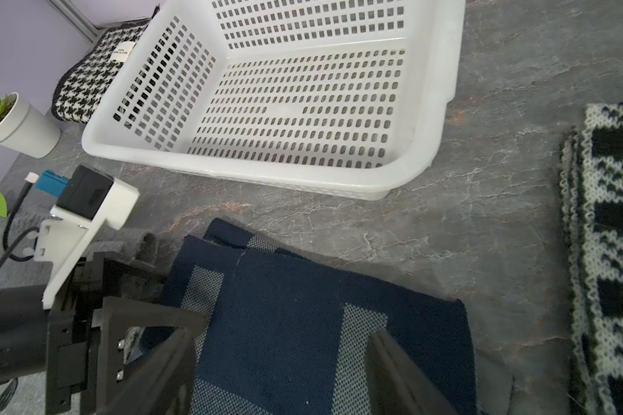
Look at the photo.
Should the hand be moved left or right to match up with the basket at (x=285, y=81)?
right
Determine if the end effector, advanced 0.5 metres along its pointing direction, would still be short of the basket at (x=285, y=81). Return a boolean.
false
What's the vertical misalignment between the gripper heading and the basket at (x=285, y=81), seen in the wrist cam? Give it in metres. Just the number. Positive means down.
-0.031
